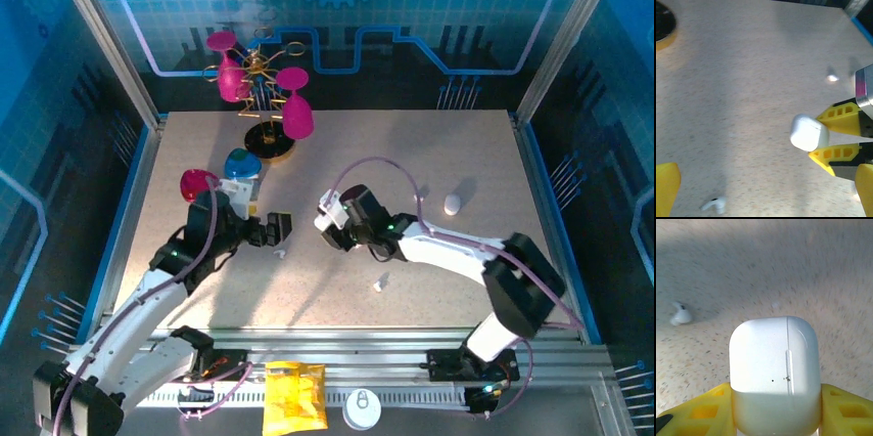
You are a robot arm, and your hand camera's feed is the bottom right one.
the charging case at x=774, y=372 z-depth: 78 millimetres
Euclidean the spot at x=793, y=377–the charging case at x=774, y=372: 9 millimetres
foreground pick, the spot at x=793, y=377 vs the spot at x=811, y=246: the spot at x=793, y=377
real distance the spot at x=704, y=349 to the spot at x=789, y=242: 184 millimetres
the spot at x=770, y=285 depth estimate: 228 millimetres
